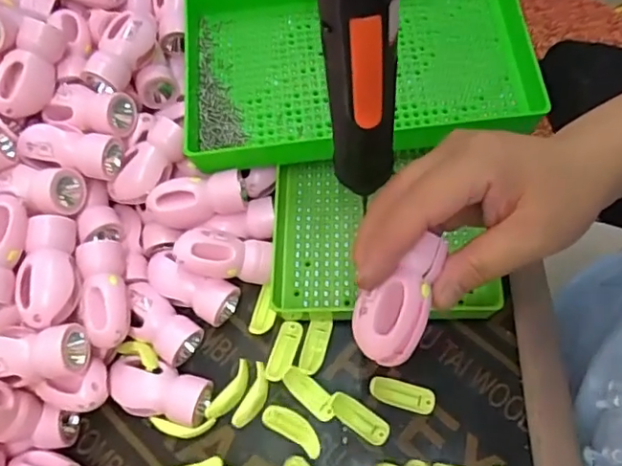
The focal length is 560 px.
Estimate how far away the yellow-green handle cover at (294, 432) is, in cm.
35.6
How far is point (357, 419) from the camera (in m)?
0.356
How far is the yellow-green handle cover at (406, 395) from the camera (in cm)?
36.7
